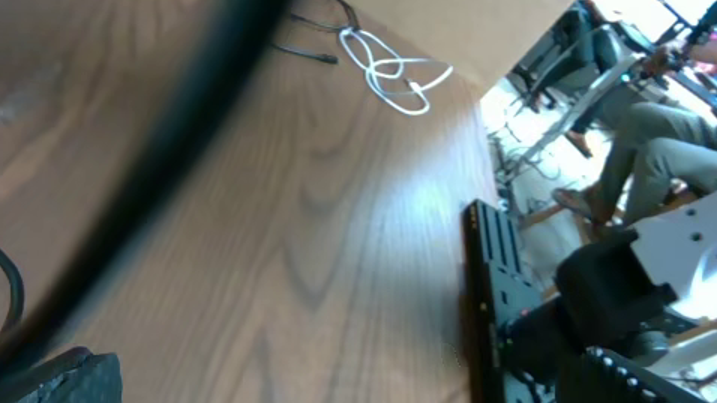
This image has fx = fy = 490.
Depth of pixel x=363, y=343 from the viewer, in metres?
approximately 0.386 metres
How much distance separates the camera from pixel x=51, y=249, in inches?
approximately 11.6 inches
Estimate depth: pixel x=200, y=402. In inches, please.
approximately 11.4 inches
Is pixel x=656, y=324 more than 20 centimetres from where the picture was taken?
yep
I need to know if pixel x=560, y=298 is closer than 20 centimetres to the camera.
nope
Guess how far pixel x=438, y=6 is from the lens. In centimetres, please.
approximately 78.7 centimetres
